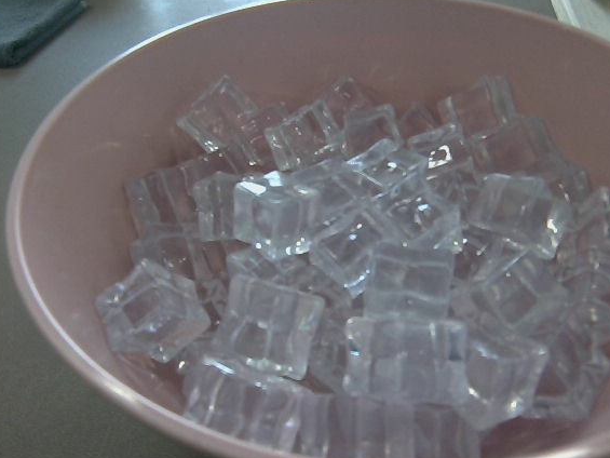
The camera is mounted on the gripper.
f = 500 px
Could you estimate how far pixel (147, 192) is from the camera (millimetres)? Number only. 214
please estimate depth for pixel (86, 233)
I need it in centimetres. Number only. 18.4
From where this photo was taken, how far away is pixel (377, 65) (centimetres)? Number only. 25.6
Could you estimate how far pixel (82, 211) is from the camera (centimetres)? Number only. 18.5
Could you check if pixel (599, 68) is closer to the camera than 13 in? yes
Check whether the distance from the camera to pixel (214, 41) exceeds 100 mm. yes
